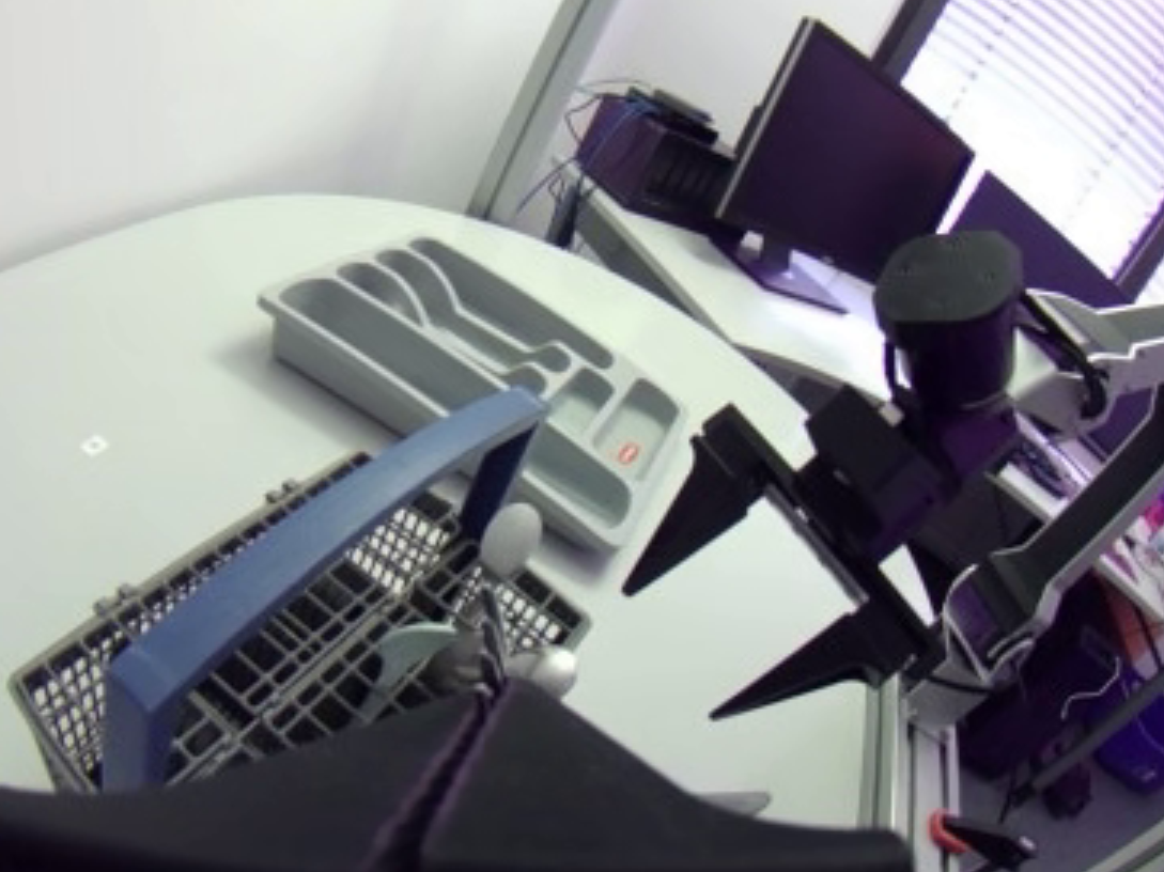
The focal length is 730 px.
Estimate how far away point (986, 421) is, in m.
0.286
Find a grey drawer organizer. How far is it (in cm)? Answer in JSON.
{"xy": [408, 325], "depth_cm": 60.9}
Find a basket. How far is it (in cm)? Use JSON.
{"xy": [280, 694], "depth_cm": 25.4}
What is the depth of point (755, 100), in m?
1.905
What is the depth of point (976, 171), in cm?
193.0
